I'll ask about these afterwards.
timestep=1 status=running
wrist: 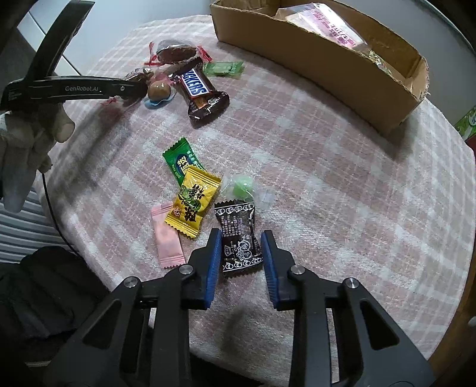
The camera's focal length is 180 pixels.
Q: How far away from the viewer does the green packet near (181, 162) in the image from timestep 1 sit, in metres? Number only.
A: 0.140
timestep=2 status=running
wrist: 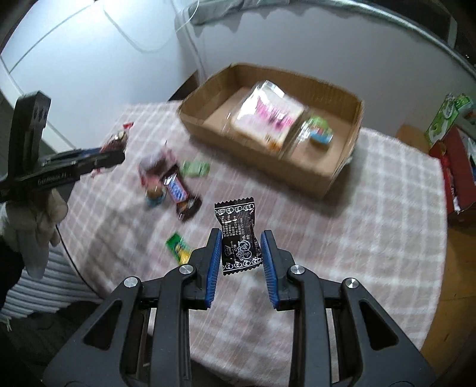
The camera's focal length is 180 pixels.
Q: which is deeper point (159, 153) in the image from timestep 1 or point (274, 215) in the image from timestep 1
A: point (159, 153) in the image from timestep 1
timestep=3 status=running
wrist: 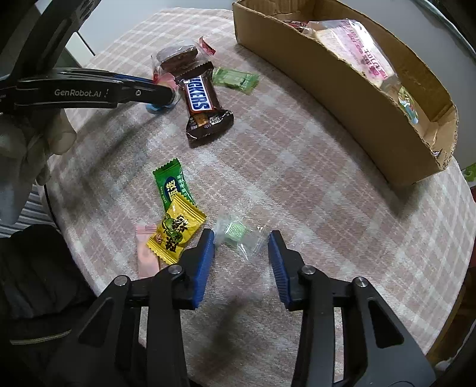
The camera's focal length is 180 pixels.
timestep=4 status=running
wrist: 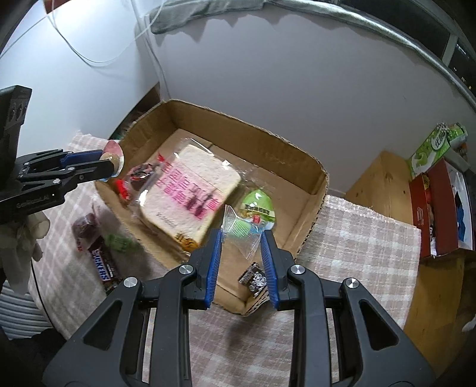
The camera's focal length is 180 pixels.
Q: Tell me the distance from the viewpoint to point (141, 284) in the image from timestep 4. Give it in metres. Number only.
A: 0.066
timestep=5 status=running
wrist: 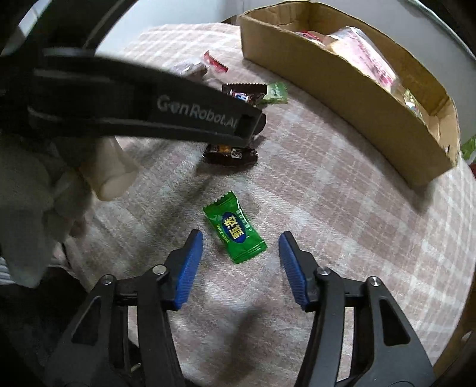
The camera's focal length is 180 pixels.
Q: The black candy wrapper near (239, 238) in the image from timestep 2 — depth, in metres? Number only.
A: 0.117
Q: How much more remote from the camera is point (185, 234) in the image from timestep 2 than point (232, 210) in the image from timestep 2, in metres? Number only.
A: 0.111
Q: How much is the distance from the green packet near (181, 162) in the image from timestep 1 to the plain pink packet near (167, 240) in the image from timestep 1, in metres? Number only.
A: 0.062
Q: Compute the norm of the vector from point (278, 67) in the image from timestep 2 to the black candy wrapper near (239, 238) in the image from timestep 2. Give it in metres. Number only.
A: 0.707
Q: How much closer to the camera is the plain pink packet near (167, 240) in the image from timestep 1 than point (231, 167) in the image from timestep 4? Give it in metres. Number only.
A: 0.084
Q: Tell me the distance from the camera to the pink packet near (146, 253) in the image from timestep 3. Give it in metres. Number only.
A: 0.122
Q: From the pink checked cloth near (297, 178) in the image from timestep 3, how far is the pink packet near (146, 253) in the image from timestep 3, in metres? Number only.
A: 0.130
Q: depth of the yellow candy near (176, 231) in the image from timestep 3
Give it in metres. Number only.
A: 0.120
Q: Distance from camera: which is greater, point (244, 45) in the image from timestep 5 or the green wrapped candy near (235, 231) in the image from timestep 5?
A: point (244, 45) in the image from timestep 5
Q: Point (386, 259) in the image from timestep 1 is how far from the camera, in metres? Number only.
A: 0.106
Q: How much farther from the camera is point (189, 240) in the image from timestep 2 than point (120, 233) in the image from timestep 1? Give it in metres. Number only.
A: 0.093
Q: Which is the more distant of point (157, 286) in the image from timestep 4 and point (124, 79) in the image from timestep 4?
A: point (124, 79) in the image from timestep 4
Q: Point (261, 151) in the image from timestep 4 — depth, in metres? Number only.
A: 0.225
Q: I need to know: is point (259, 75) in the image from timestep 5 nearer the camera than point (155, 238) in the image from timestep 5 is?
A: No
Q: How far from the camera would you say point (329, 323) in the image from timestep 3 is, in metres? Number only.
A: 0.044
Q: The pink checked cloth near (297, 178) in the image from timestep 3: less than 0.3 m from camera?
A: Yes
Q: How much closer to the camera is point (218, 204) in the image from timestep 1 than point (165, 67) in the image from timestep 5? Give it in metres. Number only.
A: 0.072
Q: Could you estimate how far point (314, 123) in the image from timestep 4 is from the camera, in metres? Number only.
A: 0.595
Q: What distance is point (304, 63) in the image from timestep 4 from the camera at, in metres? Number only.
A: 0.415
